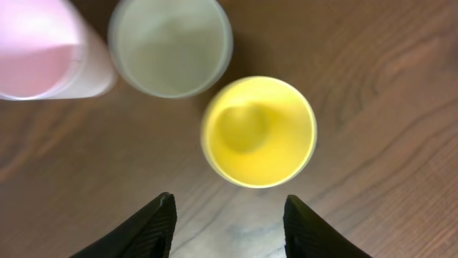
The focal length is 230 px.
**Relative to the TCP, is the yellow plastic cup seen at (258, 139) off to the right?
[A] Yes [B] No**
A

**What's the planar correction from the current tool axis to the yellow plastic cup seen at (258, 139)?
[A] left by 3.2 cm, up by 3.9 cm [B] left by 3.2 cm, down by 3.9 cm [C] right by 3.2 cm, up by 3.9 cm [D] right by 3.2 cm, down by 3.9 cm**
D

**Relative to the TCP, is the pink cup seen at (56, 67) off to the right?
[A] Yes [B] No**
B

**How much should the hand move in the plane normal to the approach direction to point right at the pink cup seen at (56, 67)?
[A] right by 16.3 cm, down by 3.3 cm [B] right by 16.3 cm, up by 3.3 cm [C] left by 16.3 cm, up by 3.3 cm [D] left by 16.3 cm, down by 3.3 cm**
C

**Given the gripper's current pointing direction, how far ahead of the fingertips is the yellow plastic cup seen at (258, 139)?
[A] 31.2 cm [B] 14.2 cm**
B

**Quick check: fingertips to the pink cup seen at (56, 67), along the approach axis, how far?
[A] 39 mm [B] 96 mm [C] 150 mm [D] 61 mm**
C

